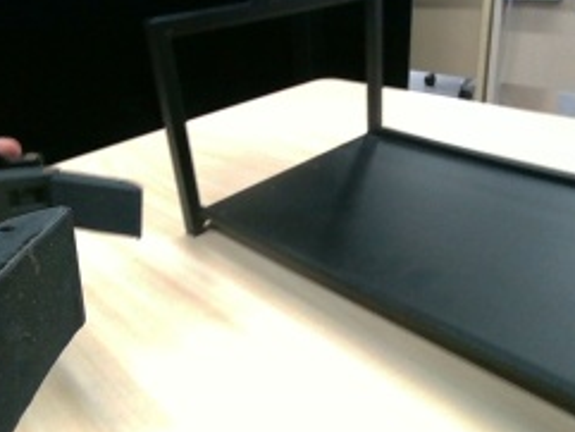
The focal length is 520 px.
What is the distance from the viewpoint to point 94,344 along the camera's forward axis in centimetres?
22.6

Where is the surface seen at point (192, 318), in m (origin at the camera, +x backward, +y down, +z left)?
(-0.239, 0.046, 0.044)

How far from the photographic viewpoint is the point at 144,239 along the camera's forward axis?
302mm

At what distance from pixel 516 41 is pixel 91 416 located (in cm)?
171.1

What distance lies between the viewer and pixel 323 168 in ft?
1.192

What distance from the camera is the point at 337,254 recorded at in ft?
0.865

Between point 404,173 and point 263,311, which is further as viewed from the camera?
point 404,173

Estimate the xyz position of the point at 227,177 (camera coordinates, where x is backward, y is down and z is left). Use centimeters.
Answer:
(-37.8, -2.8, 4.4)

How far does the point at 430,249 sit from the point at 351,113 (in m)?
0.259

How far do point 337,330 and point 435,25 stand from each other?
176.1cm

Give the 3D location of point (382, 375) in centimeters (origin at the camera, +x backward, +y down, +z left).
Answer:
(-20.2, 6.1, -3.6)

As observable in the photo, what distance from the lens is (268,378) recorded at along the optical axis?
205mm

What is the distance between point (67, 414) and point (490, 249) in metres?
0.204

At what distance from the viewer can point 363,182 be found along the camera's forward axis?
0.338 metres

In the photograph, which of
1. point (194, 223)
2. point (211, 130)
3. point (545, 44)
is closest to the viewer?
point (194, 223)

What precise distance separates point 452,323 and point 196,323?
110 mm

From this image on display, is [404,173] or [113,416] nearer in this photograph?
[113,416]

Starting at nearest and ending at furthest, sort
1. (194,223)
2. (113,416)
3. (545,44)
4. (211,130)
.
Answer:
(113,416) → (194,223) → (211,130) → (545,44)

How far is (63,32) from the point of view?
99.6 cm

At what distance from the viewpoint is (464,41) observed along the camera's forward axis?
1.711 metres

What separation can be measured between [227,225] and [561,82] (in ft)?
5.138

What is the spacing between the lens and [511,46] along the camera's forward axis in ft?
5.267

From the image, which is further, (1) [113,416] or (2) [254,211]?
(2) [254,211]
